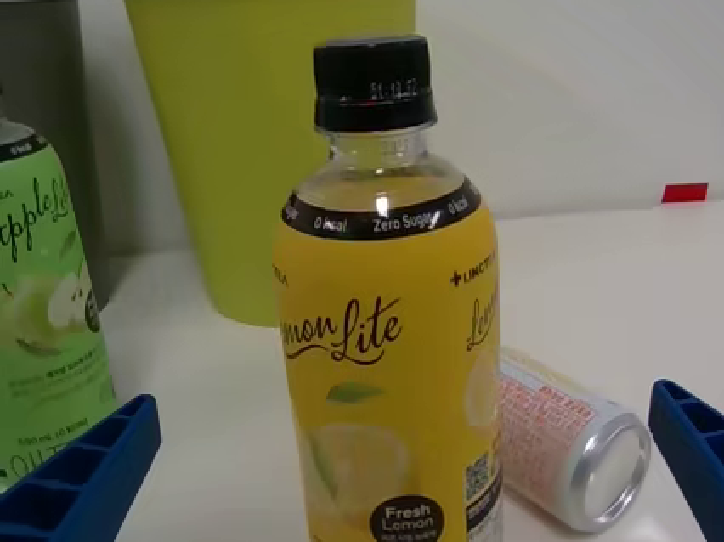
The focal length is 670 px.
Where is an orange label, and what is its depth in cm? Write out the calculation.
Position in the image: (561, 444)
Opposite edges: (513, 486), (567, 378)
Size in pixels = √((567 - 513)² + (486 - 378)²) = 121 px
Real size ≈ 5.1 cm
Depth = focal length · real size / size in pixels = 670 · 5.1 / 121 = 28.2 cm
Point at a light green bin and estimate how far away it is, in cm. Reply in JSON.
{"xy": [271, 129], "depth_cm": 40.5}
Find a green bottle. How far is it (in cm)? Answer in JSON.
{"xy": [50, 298], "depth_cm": 29.8}
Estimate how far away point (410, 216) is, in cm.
16.1
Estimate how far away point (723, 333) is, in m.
0.419
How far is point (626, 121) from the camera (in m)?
0.612
